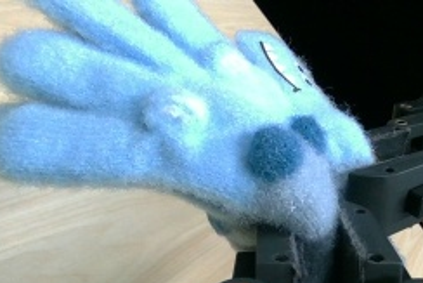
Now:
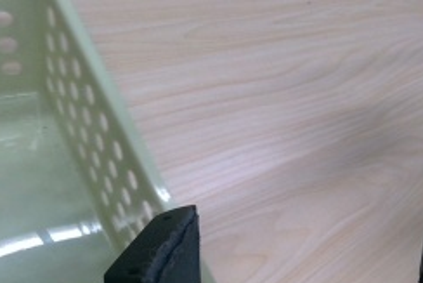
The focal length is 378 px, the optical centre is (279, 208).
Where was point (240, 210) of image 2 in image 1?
[52, 222]
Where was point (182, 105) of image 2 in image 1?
out of view
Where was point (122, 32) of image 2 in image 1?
out of view
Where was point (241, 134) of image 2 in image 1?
hidden
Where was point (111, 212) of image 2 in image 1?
out of view
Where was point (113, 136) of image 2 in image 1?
out of view
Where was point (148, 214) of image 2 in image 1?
out of view
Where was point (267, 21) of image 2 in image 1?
hidden
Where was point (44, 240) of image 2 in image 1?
out of view
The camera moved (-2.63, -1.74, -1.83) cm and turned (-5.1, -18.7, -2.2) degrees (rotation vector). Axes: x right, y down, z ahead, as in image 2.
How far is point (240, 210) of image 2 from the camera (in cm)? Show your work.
Same point in image 1: (52, 222)
Lens distortion: small
Corrected for the turn = (52, 222) rotated by (5.1, 18.7, 2.2) degrees = (197, 183)
Parallax in x = 197 - 240 = -43 px
Pixels from centre = 197 - 279 = -82 px
Depth = (focal length * move right - pixels from centre * move ahead) / parallax = (378 * (-2.63) - (-82) * (-1.83)) / (-43) = (-994.14 - 150.06) / (-43) = -1144.2 / (-43) = 26.6 cm
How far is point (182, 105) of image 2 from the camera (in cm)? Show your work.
Same point in image 1: out of view, so can't triangulate
Depth by eye ≈ 27.3 cm
